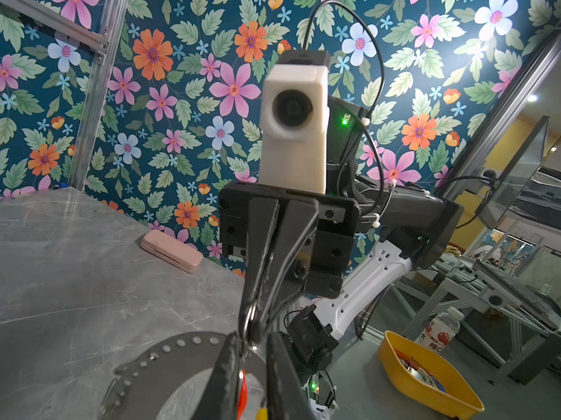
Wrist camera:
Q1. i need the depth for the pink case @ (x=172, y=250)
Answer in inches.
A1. 23.8 inches

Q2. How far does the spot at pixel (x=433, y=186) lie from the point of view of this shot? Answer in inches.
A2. 28.3 inches

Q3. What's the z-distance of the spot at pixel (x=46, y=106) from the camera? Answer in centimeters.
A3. 52.7 centimeters

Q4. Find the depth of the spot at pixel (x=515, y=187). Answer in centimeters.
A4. 67.1 centimeters

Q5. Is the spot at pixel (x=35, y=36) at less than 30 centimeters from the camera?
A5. no

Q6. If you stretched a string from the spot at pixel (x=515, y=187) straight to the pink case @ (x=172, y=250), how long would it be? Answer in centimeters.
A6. 90.0 centimeters

